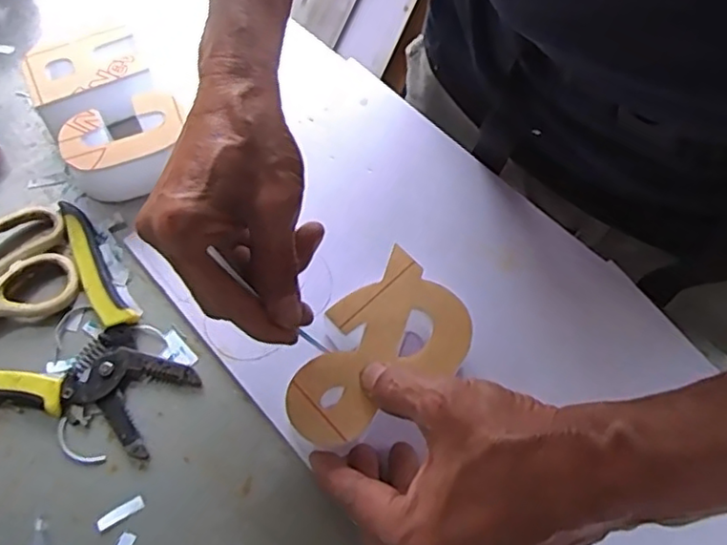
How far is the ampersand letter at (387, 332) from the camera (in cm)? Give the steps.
Opposite edges: (297, 432), (447, 288)
True size ≈ 11.2 cm
Size in the image = sqrt((447 - 297)^2 + (432 - 288)^2) = 208 px
Focal length ≈ 630 px
Depth = focal length * true size / size in the image = 630 * 11.2 / 208 = 33.9 cm
